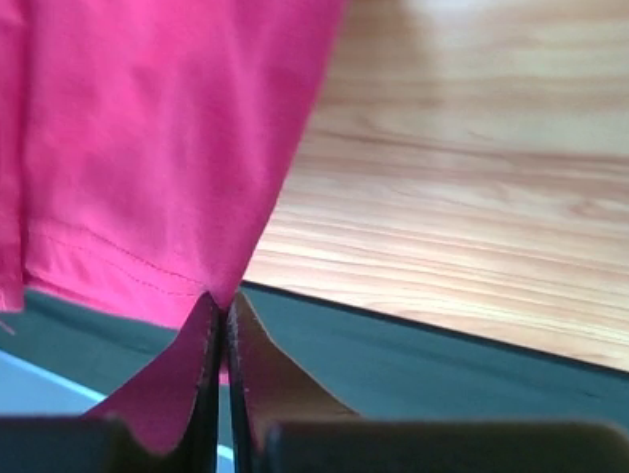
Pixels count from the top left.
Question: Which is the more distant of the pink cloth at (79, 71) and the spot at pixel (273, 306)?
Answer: spot at pixel (273, 306)

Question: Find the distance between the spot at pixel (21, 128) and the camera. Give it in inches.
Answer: 8.1

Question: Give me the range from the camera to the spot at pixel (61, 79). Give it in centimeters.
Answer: 20.5

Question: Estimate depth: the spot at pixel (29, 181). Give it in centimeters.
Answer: 20.5

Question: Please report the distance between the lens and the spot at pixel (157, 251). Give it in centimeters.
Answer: 18.4

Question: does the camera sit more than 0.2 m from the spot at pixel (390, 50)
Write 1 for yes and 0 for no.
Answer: 0

